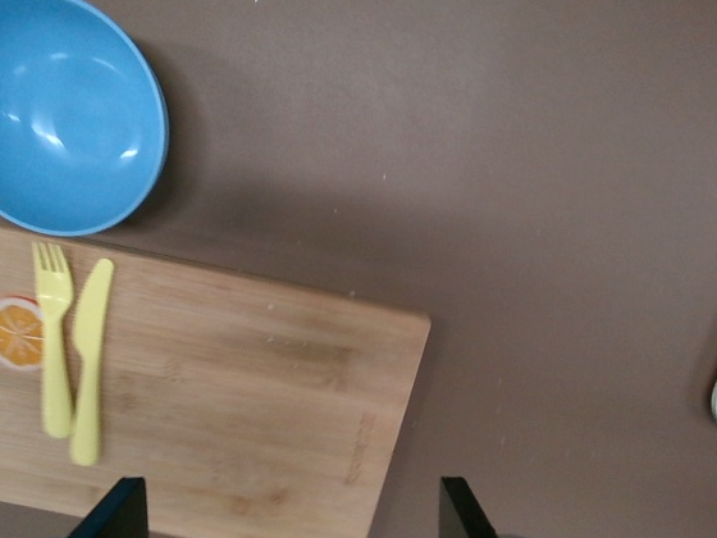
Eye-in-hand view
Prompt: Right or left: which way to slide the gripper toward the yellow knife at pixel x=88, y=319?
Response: Left.

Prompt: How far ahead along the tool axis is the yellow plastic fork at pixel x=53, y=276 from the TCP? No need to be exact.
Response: 19cm.

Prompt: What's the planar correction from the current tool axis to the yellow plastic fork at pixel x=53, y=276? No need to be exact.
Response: 18cm to the left / 6cm up.

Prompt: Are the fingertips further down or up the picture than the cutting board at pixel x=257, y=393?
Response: Down.

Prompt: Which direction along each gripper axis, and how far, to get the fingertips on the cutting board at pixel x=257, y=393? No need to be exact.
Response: 4cm to the left / 3cm down / 21cm forward.

